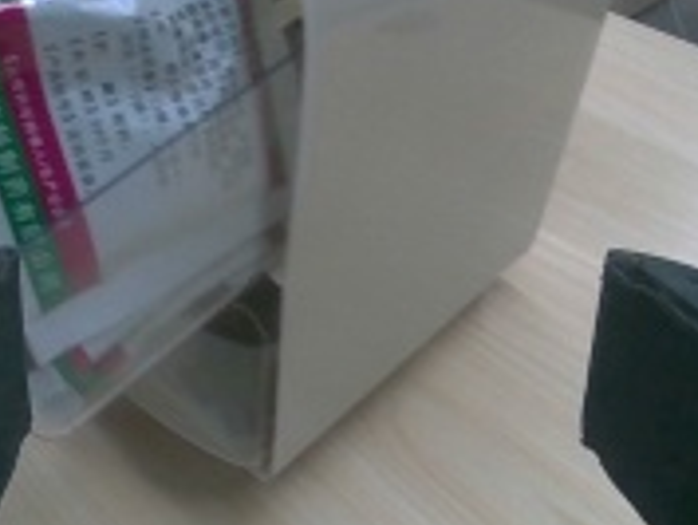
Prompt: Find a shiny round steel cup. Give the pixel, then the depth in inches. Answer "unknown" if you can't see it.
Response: unknown

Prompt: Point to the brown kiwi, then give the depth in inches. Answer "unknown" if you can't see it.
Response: unknown

